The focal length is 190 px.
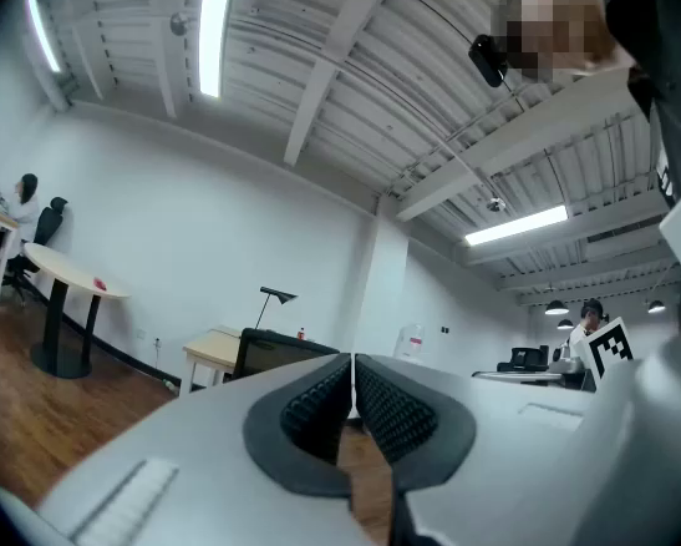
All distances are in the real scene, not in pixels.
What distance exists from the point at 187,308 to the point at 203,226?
0.864 metres

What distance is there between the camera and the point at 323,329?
2139 mm

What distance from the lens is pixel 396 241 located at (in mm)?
2443

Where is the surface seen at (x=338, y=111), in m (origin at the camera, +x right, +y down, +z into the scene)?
(-0.045, -1.681, 1.560)

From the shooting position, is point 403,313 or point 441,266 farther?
point 441,266

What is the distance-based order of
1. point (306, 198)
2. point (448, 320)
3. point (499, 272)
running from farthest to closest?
point (499, 272) > point (448, 320) > point (306, 198)

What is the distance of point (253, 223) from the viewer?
6.389 feet

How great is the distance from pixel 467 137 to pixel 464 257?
246.5 cm

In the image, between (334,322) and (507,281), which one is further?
(507,281)

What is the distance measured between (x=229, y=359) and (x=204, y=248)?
4.505ft

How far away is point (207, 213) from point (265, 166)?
906mm

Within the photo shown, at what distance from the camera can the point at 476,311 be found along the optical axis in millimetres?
3414

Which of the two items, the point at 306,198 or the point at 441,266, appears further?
the point at 441,266

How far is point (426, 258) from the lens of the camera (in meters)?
2.934

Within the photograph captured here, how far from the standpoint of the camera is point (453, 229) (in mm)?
2893

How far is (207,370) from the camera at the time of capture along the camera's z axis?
158.0 centimetres

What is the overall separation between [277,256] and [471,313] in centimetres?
376.4

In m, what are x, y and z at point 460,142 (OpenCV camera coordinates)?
(1.242, -1.350, 1.470)

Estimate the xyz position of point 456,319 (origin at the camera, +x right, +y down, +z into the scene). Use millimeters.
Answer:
(2145, 902, 3102)

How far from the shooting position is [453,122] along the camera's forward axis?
51.29 inches

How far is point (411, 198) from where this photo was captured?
2251mm

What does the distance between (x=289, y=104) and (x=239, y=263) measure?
182.5 centimetres

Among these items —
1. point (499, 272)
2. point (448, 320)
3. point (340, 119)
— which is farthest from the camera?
point (499, 272)
